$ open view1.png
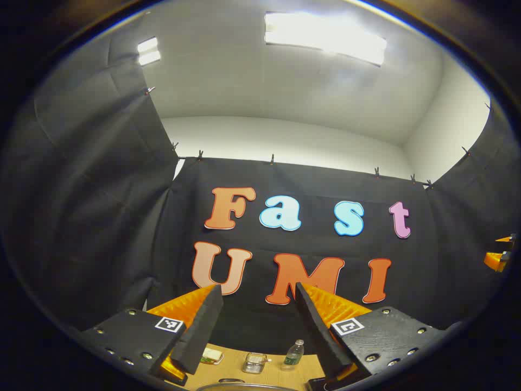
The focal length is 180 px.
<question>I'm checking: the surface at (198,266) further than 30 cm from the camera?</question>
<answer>yes</answer>
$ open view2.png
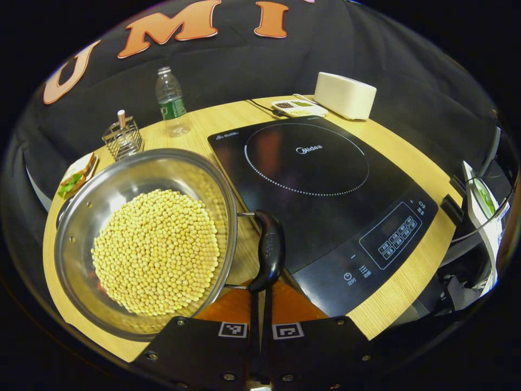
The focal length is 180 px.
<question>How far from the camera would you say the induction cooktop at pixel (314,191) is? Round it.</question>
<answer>about 19 cm</answer>
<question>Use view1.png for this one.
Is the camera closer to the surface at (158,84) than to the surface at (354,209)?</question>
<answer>no</answer>
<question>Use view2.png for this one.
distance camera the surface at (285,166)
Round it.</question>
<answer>about 22 cm</answer>
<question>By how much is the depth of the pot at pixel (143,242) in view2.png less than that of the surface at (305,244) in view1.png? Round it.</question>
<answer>44 cm</answer>
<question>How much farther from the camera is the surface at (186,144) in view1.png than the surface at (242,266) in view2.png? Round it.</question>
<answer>96 cm</answer>
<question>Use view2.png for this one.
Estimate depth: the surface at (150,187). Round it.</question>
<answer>about 23 cm</answer>
